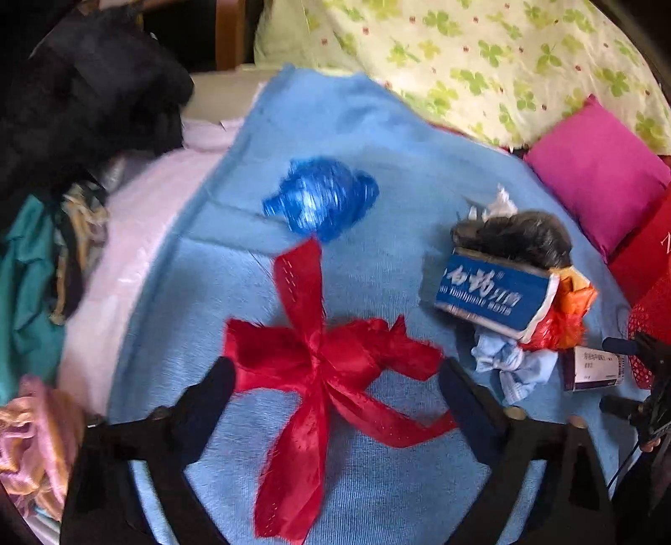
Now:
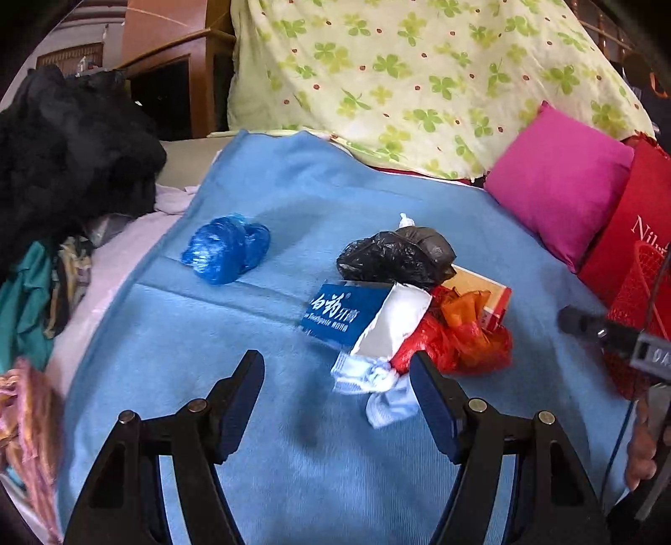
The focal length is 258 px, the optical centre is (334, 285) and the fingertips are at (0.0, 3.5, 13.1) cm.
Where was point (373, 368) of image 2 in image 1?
[509, 347]
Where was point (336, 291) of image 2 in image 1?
[480, 266]
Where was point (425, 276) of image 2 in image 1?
[552, 262]
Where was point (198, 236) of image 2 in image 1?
[305, 180]
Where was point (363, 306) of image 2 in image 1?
[524, 290]
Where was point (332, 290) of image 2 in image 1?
[474, 265]
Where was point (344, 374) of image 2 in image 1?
[485, 353]
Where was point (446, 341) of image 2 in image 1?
[562, 326]
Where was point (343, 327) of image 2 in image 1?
[505, 310]
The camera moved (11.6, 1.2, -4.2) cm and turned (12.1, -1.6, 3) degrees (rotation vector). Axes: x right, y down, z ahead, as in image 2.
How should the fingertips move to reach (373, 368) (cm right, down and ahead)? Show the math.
In image 1: (509, 347)
Lens distortion: too large to triangulate
Depth by eye ≈ 18.5 cm
Right of the camera ≈ 2.9 cm
Down from the camera ≈ 6.2 cm
From the fingertips = (right, down, depth) − fingertips = (2.9, 6.2, 18.5) − (0.0, 3.5, 13.1) = (2.9, 2.7, 5.4) cm
Would closing now pinch that exact spot? no
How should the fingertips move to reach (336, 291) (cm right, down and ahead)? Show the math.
In image 1: (480, 266)
Lens distortion: too large to triangulate
Depth by eye ≈ 21.2 cm
Right of the camera = (x − centre x) × depth ÷ focal length = (336 − 334) × 21.2 ÷ 258 = 0.2 cm
Down from the camera = (y − centre y) × depth ÷ focal length = (291 − 285) × 21.2 ÷ 258 = 0.5 cm
From the fingertips = (right, down, depth) − fingertips = (0.2, 0.5, 21.2) − (0.0, 3.5, 13.1) = (0.2, -3.0, 8.1) cm
Would closing now pinch that exact spot? no
